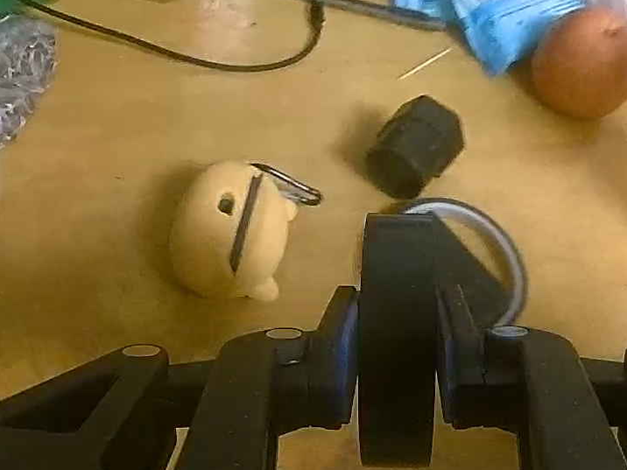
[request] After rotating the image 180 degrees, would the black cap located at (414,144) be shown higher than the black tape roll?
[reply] No
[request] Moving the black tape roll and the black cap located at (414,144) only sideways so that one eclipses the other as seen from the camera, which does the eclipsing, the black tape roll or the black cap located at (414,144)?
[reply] The black tape roll
